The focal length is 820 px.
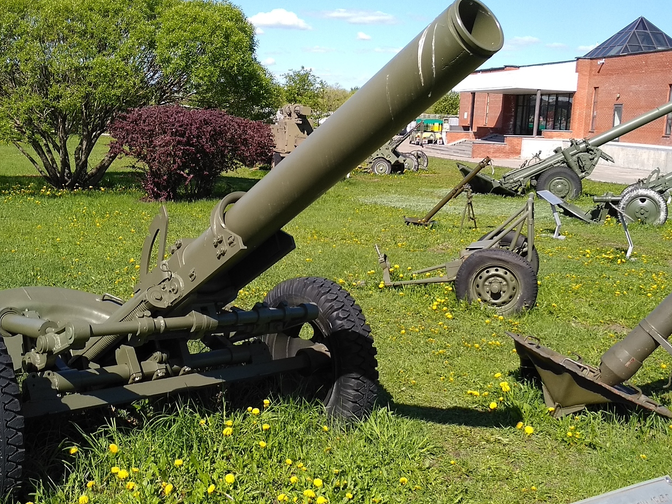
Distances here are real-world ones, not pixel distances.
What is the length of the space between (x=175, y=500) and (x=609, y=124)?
36305 mm

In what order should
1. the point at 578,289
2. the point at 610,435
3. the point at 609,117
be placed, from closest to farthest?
the point at 610,435 < the point at 578,289 < the point at 609,117

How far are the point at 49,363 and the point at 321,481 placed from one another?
1.43 m

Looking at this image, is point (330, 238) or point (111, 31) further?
point (111, 31)

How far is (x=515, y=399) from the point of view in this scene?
5.39 metres

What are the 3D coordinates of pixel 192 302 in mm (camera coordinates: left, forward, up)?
(681, 3899, -238)

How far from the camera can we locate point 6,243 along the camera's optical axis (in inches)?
424

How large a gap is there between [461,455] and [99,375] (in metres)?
2.11

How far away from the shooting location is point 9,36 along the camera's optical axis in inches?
630

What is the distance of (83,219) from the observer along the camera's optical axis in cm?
1306

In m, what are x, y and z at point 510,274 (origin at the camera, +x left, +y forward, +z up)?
(-1.70, 7.96, -0.22)

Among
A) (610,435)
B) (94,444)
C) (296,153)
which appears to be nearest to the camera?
(296,153)

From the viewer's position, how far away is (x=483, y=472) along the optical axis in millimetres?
4520

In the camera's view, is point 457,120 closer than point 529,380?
No

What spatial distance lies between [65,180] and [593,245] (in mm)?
11097

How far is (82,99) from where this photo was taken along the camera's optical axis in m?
16.3

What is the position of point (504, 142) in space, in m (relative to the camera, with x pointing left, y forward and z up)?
(-7.86, 37.99, 5.09)

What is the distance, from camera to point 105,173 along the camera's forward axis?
828 inches

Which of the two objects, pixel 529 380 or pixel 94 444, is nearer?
pixel 94 444

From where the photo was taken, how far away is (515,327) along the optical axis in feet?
24.7

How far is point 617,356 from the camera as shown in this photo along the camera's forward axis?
493 centimetres

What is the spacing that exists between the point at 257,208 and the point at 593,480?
242 centimetres

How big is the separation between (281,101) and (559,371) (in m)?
24.8
